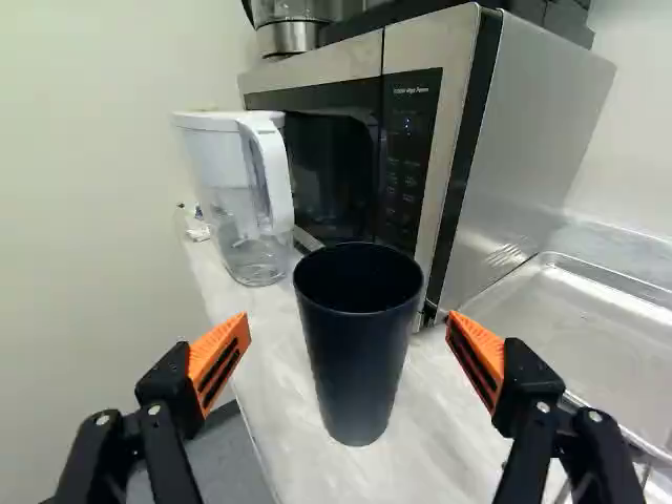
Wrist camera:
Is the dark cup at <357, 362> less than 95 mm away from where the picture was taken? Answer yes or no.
no
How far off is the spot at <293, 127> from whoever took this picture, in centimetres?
38.0 cm
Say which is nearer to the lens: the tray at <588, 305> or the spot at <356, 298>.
the spot at <356, 298>
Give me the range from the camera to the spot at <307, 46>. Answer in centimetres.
41.2 cm
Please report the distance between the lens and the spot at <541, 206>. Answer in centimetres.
36.6 cm
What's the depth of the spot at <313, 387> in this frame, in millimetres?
278 mm
